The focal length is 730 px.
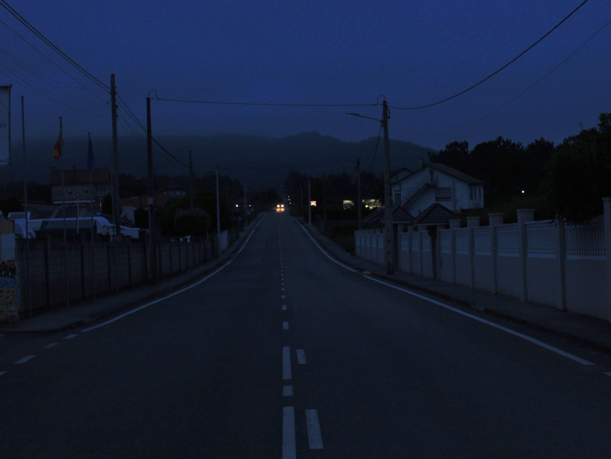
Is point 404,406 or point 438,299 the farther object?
point 438,299

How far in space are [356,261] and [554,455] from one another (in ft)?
172

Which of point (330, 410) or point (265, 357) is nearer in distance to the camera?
point (330, 410)

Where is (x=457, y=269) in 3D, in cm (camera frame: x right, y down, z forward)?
(591, 154, 2834)

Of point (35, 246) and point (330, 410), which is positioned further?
point (35, 246)

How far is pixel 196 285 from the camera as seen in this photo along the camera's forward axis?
36.0 metres

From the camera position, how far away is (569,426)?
23.0 ft

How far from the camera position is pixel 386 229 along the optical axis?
37.7 meters

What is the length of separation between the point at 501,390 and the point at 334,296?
16008mm

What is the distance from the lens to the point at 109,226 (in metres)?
50.6

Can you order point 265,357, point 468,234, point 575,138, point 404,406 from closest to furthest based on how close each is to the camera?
point 404,406 < point 265,357 < point 575,138 < point 468,234

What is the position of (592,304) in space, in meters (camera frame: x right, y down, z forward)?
(5.93, 1.55, 15.06)

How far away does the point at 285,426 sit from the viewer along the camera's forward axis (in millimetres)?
7129

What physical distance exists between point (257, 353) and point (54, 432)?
5211 millimetres

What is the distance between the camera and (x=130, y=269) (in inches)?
1287

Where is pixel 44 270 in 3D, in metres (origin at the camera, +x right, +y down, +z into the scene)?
(-7.48, 1.17, 20.84)

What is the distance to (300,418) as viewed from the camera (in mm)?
7449

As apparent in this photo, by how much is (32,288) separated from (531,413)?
1573 cm

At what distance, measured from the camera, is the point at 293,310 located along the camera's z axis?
782 inches

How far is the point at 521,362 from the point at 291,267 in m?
40.8

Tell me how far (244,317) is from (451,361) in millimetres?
8197

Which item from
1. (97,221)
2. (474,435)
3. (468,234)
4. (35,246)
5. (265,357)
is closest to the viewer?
(474,435)

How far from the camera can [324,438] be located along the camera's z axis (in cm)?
670
